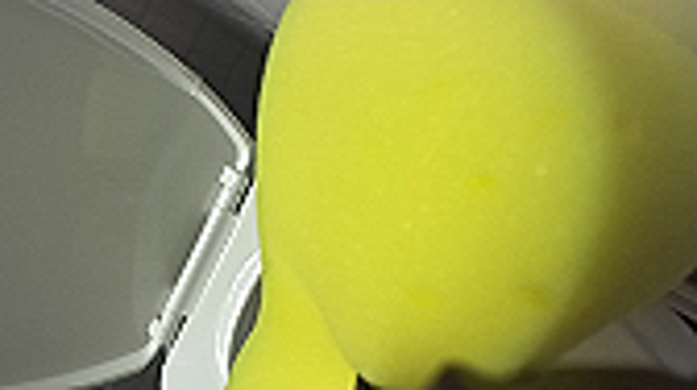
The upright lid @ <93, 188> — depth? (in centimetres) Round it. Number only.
33
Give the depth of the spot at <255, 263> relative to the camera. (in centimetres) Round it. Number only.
38
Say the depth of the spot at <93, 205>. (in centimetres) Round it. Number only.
34
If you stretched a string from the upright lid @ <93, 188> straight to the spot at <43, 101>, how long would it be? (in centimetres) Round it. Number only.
8
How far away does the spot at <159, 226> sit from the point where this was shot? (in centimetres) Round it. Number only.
38
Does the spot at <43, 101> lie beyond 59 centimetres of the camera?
nope
